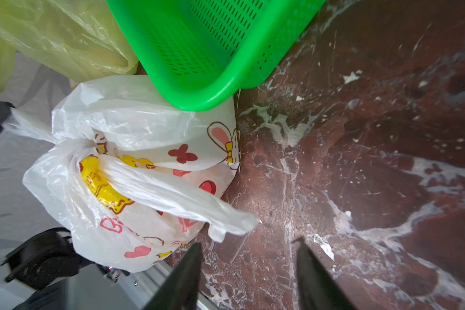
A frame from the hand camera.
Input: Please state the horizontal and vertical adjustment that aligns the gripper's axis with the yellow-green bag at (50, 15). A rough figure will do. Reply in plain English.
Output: The gripper should go 0.30 metres left and 0.12 metres up.
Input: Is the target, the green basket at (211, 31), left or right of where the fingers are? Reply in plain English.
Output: For the green basket, it's left.
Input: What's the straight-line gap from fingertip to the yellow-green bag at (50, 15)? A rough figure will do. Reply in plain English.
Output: approx 0.41 metres
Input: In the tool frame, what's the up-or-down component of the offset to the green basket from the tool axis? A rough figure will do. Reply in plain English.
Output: Roughly 0.10 metres up.
